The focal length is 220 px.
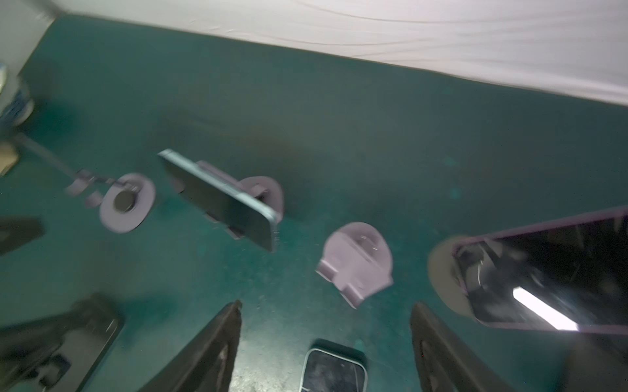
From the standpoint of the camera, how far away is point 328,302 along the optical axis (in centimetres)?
27.8

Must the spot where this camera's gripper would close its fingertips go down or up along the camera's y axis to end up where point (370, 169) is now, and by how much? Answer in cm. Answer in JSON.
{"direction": "up", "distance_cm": 7.7}

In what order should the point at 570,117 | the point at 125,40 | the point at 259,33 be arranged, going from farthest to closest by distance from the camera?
the point at 125,40, the point at 259,33, the point at 570,117

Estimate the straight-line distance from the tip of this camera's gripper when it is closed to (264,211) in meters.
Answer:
0.12

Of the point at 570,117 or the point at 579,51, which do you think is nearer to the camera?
the point at 579,51

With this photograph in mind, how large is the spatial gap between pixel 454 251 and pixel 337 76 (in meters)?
0.30

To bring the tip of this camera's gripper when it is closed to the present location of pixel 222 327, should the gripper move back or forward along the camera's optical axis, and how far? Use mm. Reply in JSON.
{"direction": "back", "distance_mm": 17}

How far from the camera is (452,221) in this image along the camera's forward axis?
0.29 m

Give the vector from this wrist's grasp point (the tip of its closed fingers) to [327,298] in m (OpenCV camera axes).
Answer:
(0.004, 0.080, 0.185)

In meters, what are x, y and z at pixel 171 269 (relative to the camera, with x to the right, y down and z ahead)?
(-0.215, 0.107, 0.309)

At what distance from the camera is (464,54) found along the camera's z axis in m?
0.33

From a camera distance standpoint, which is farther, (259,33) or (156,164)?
(259,33)

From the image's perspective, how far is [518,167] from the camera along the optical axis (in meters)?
0.30

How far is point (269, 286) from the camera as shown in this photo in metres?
0.29

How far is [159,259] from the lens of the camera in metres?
0.32

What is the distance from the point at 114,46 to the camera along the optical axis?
43.8 centimetres

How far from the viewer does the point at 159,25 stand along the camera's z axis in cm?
44.2

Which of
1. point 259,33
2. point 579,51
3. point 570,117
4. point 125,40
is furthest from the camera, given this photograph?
point 125,40

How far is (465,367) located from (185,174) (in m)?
0.26

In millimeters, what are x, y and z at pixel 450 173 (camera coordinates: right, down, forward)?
(172, -20, 306)

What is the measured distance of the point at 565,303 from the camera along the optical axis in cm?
16.6

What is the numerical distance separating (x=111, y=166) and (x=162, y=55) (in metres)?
0.22

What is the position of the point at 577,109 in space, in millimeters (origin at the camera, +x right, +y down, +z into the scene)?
(358, -106, 312)

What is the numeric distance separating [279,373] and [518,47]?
1.636 feet

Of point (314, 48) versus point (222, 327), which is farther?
point (314, 48)

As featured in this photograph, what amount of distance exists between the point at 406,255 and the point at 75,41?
2.414 feet

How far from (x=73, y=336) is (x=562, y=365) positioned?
1.929 ft
